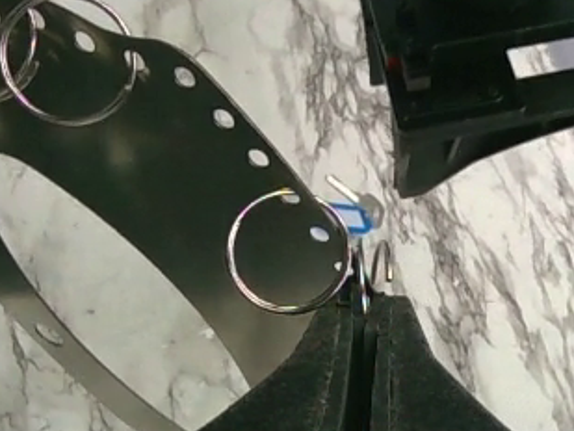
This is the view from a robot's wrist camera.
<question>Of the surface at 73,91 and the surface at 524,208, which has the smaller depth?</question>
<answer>The surface at 73,91.</answer>
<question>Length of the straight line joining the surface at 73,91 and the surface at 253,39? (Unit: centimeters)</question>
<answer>38.2 centimetres.</answer>
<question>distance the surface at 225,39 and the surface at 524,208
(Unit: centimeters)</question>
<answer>32.0 centimetres.</answer>
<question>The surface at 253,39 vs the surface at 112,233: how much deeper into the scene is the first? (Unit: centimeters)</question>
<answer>12.4 centimetres.</answer>
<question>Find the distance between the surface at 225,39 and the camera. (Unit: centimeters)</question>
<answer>49.6 centimetres.</answer>
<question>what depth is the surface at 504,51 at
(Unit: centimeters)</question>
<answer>27.2 centimetres.</answer>
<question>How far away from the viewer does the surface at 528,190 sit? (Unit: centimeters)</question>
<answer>66.9 centimetres.</answer>
